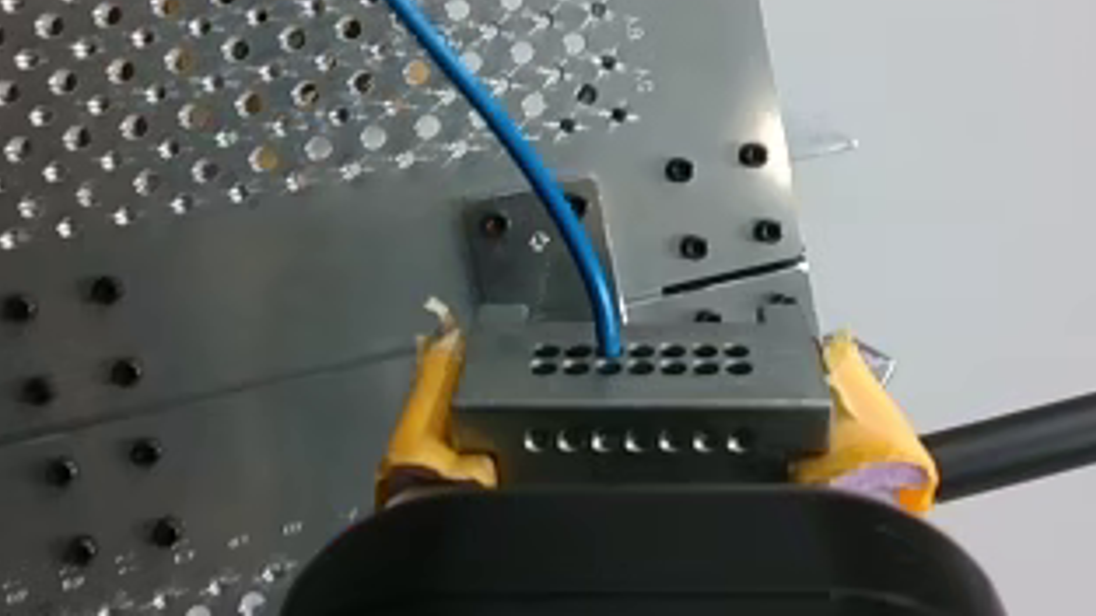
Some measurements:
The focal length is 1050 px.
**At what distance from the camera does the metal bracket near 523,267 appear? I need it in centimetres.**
39.3

